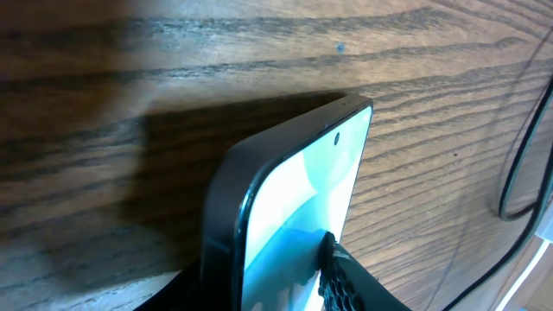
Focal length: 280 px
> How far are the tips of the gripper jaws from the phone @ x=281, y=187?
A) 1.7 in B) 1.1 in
A) 1.7 in
